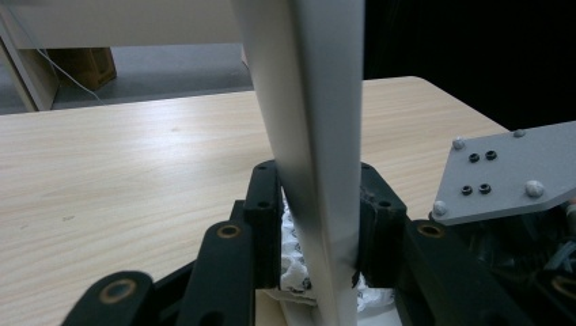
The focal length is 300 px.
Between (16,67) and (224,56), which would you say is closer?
(16,67)

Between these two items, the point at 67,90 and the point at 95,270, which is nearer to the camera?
the point at 95,270

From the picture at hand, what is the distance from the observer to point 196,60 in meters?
2.125

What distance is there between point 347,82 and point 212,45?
8.419 feet

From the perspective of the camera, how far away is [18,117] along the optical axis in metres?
0.374

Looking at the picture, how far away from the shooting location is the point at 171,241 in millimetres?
261

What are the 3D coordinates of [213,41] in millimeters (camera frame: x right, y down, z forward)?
(-371, -625, 1504)

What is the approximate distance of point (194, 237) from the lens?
26.6 cm

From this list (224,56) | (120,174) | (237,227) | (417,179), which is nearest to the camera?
(237,227)

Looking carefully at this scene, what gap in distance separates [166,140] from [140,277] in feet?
1.111

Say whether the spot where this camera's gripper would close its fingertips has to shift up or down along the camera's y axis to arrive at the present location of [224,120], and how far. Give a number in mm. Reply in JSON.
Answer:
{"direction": "up", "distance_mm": 68}

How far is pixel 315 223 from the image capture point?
0.250ft

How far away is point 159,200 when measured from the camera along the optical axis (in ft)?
0.964

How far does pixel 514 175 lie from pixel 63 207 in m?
0.344

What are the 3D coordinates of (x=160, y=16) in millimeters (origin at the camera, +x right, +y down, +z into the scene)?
(-574, -671, 1339)

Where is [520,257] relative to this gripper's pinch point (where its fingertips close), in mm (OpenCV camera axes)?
(86, 32, 7)

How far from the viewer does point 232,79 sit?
76.83 inches

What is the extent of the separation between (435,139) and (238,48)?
2.224m

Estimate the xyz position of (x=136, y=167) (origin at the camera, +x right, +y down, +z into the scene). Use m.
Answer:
(-0.167, 0.005, 0.327)

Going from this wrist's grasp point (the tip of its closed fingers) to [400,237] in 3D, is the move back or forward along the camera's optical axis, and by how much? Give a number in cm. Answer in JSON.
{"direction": "back", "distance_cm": 3.6}

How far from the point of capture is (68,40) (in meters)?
1.282

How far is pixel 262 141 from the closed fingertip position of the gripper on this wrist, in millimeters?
282

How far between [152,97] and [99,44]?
391 millimetres

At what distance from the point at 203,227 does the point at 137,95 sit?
1.659 metres

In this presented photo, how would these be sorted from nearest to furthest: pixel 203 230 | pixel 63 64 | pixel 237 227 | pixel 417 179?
pixel 237 227 → pixel 203 230 → pixel 417 179 → pixel 63 64

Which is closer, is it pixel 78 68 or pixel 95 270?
pixel 95 270

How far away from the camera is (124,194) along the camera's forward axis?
295mm
